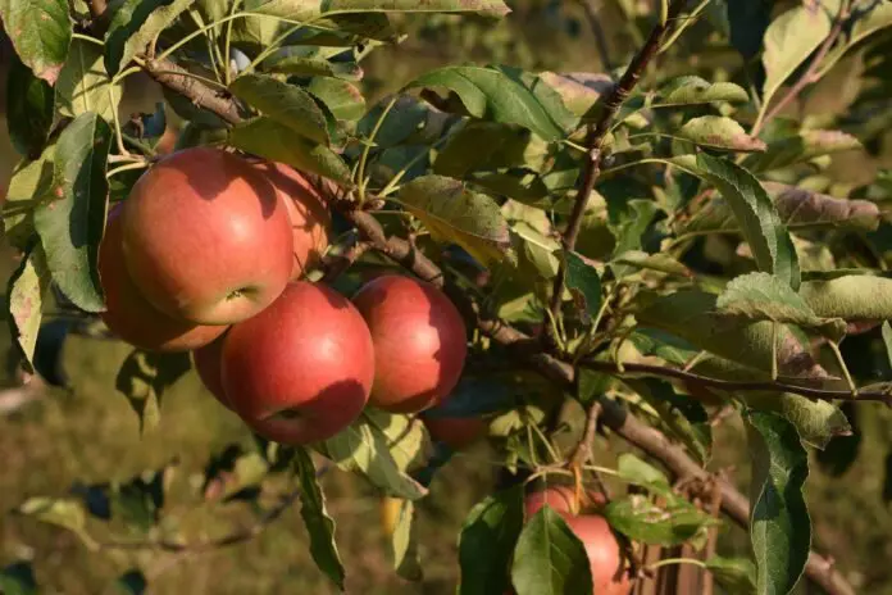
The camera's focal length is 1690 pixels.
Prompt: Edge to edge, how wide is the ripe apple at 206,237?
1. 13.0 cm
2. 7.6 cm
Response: 2. 7.6 cm

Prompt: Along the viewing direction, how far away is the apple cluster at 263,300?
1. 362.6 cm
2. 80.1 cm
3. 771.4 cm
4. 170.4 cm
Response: 2. 80.1 cm

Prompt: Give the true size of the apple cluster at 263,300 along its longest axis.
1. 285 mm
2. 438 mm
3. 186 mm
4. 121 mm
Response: 3. 186 mm

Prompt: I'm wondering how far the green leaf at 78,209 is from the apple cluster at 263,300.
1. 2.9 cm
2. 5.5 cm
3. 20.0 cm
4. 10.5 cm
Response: 4. 10.5 cm

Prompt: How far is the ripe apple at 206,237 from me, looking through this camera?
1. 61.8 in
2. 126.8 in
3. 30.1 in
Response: 3. 30.1 in

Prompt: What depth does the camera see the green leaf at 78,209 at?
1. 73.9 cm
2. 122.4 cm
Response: 1. 73.9 cm

